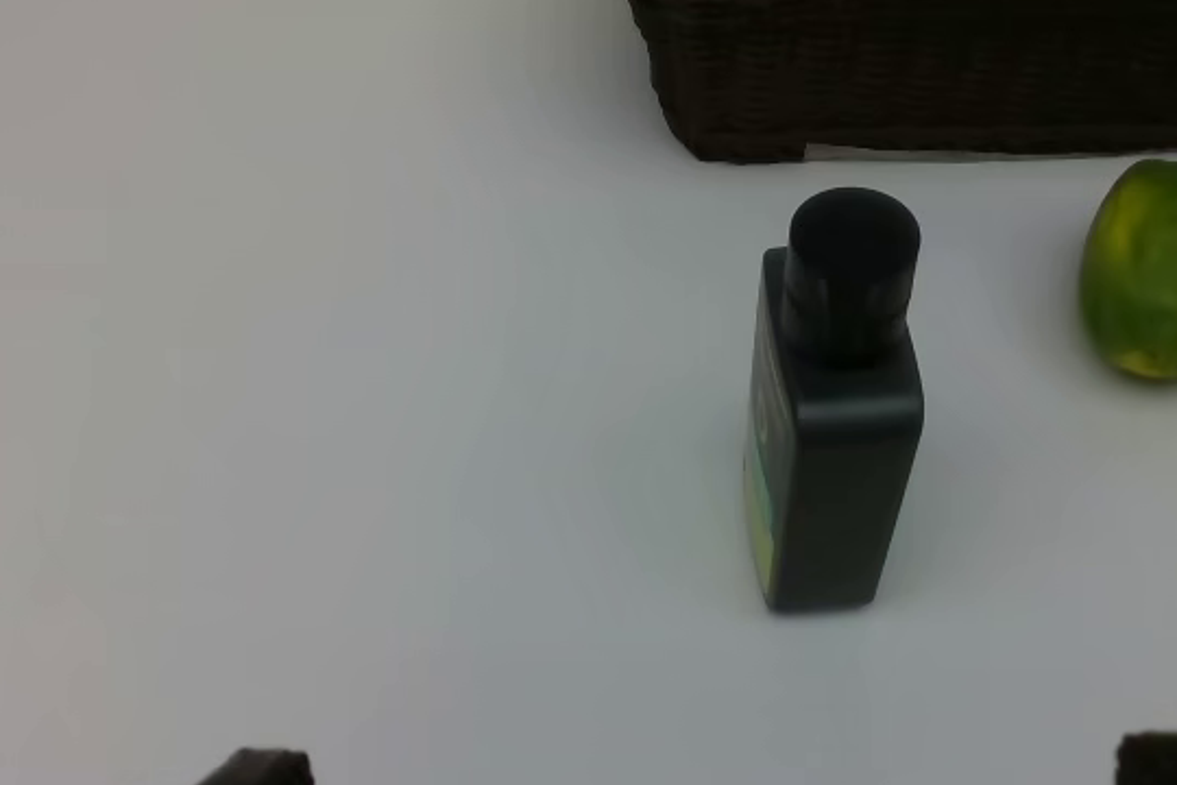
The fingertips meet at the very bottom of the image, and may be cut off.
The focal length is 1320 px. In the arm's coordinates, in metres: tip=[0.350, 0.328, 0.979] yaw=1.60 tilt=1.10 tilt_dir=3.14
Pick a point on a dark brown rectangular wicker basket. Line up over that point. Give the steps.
Dark brown rectangular wicker basket: at (971, 62)
Spot straight below the gripper: below the picture
Error right in the picture ≈ 0.117 m
Error up in the picture ≈ 0.366 m
Picture right, in the arm's axes = (cos(yaw), sin(yaw)) = (cos(1.60), sin(1.60)) = (-0.029, 1.000)
Picture up, in the arm's axes = (-sin(yaw), cos(yaw)) = (-1.000, -0.029)
Move = error right × picture right + error up × picture up = 0.117 × (-0.029, 1.000) + 0.366 × (-1.000, -0.029) = (-0.369, 0.106) m
New position = tip + move = (0.350, 0.328) + (-0.369, 0.106) = (-0.019, 0.434) m
Length of the move = √((-0.369)² + 0.106²) = 0.384 m
Lined up before the move (within 0.02 m)? 0.384 ≥ 0.02, so no
